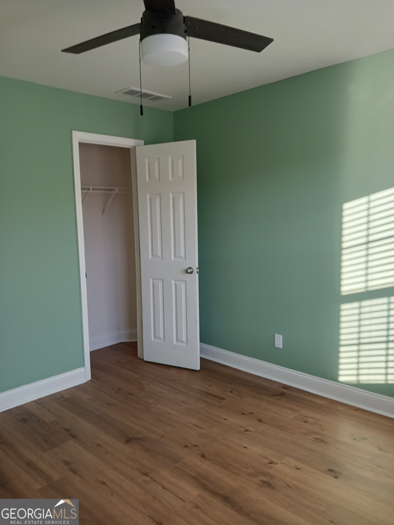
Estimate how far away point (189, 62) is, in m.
1.71
